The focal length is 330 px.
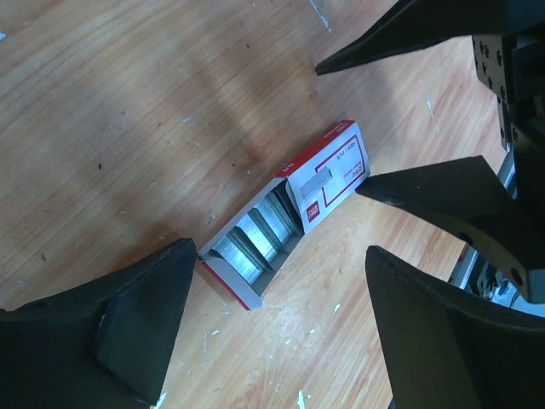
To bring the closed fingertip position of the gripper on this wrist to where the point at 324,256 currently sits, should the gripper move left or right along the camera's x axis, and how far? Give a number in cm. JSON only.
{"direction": "right", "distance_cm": 3.1}

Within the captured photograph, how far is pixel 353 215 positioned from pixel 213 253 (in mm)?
114

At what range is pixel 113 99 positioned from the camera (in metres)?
0.126

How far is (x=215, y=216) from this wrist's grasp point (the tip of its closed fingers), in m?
0.034

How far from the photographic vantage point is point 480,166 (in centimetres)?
19.0

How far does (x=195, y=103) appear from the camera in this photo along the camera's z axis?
148 mm

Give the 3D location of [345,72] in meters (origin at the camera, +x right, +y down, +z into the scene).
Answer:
(0.043, -0.086, 0.211)

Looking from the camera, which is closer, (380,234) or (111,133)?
(111,133)

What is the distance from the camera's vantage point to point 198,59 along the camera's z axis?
14.7 centimetres

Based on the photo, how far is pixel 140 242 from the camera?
0.139 meters

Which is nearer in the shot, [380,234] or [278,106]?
[278,106]

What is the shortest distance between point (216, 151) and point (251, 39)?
0.059 m

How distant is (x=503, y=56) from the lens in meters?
0.133

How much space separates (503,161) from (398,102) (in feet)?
0.895

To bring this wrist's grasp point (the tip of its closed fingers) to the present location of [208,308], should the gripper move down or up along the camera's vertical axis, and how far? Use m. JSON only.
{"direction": "down", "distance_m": 0.031}

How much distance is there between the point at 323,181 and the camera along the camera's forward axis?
0.188 meters

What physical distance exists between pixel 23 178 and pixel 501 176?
19.82 inches

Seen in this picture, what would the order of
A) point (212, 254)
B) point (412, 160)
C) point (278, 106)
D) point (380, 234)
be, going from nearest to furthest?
point (212, 254)
point (278, 106)
point (380, 234)
point (412, 160)

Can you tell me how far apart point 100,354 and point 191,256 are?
75 millimetres

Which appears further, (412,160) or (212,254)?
(412,160)

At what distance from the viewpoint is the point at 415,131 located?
27.6 centimetres

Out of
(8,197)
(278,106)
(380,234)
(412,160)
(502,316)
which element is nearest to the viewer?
(502,316)

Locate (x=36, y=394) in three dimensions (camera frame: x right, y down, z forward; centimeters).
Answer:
(-4.5, 3.4, 6.1)

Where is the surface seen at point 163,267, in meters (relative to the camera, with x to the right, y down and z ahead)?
(-0.040, 0.021, 0.115)

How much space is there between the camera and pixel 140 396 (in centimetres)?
9.9

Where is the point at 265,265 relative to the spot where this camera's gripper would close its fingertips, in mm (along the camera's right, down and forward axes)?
(-6, 12, 25)

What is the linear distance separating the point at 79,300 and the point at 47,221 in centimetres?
5.4
